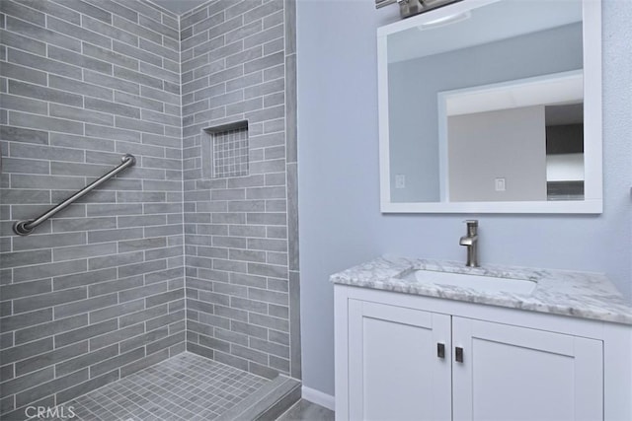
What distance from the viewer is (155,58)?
7.68ft

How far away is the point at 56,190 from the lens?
185 cm

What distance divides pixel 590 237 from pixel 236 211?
1.80m

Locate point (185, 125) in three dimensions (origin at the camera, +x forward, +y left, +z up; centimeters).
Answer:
(249, 96, 63)

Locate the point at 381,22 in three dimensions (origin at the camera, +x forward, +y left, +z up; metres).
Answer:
(1.67, -0.32, 0.93)

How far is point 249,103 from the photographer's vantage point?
2.11m

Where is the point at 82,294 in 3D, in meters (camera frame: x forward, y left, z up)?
(1.95, 1.35, -0.49)

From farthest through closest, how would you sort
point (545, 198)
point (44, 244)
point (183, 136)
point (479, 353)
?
point (183, 136)
point (44, 244)
point (545, 198)
point (479, 353)

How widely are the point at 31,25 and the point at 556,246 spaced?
2.69 meters

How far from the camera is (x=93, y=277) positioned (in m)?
2.00

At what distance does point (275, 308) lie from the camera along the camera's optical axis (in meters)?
2.03

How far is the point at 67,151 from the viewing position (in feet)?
6.22

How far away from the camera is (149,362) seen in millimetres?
2250

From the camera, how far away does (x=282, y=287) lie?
2008 mm

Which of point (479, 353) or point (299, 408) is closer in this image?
point (479, 353)

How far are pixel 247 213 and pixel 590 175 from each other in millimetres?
1703

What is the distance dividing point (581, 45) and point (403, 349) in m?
1.28

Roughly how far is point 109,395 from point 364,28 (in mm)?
2453

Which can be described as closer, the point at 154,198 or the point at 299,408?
the point at 299,408

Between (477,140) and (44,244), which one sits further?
(44,244)

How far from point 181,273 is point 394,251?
1.62m

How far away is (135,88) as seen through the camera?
2.22m

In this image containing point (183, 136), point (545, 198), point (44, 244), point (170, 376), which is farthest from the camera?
point (183, 136)
